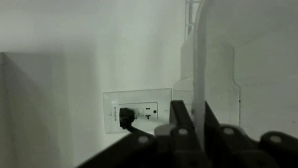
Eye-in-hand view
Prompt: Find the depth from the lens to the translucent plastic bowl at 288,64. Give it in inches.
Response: 8.5

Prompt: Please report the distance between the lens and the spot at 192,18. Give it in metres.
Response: 0.445

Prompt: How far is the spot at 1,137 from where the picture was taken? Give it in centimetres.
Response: 39.3

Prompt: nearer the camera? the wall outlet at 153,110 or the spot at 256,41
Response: spot at 256,41

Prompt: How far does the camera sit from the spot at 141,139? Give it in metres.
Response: 0.118

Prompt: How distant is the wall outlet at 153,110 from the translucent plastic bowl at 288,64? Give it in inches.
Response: 10.9

